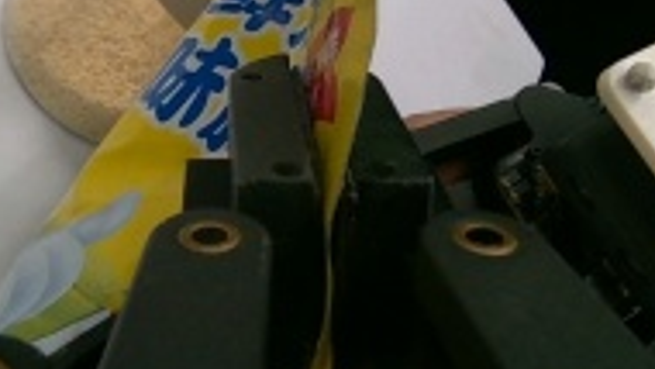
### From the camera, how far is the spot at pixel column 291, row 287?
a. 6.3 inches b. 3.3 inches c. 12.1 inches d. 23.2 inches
b. 3.3 inches

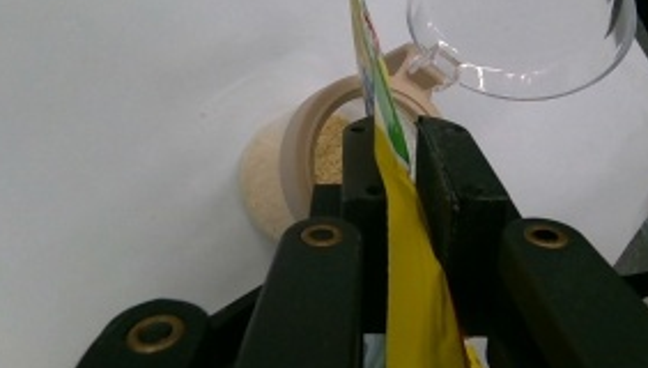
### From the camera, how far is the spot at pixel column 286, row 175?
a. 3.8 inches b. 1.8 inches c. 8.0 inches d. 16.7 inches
c. 8.0 inches

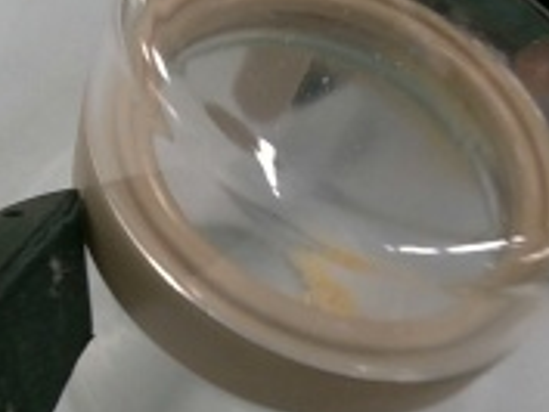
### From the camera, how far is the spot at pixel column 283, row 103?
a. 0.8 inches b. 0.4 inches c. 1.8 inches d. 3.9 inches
d. 3.9 inches

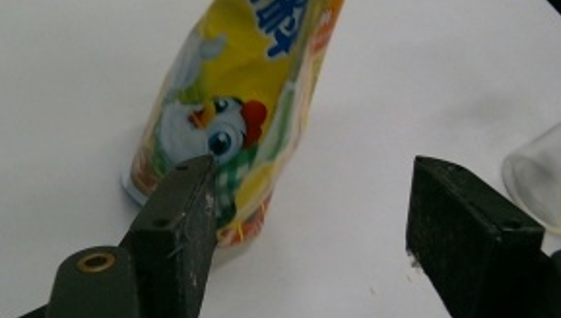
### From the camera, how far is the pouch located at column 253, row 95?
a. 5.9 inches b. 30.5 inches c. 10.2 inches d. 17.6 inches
a. 5.9 inches

